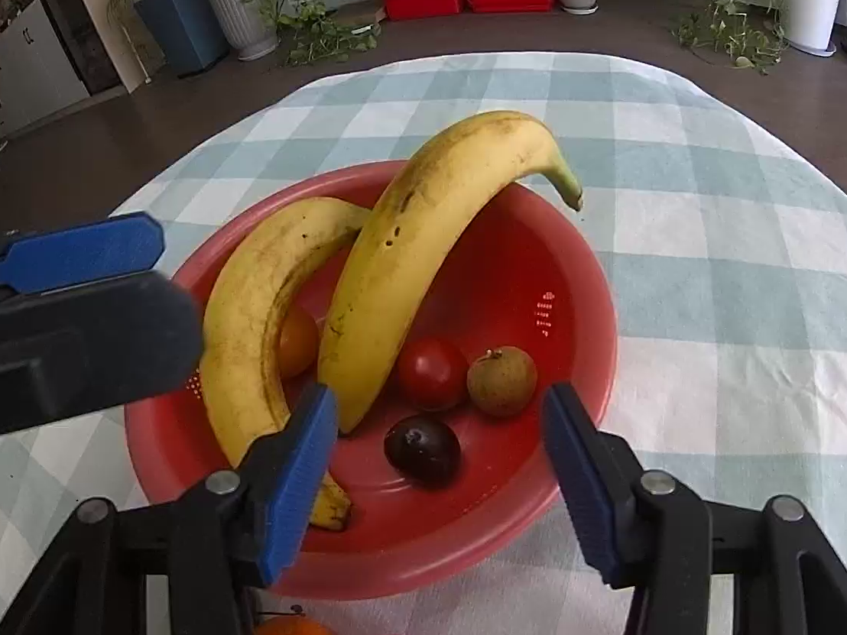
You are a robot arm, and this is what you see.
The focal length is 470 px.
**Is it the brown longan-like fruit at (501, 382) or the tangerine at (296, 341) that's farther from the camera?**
I think the tangerine.

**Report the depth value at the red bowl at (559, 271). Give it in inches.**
Estimated at 6.6 in.

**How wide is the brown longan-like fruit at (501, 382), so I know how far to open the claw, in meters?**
That'd be about 0.026 m.

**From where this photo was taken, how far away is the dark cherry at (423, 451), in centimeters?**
That's 16.0 cm.

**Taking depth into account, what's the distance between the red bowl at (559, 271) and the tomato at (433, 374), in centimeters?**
It's about 6.1 cm.

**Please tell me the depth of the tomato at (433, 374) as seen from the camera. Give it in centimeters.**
It's about 17.6 cm away.

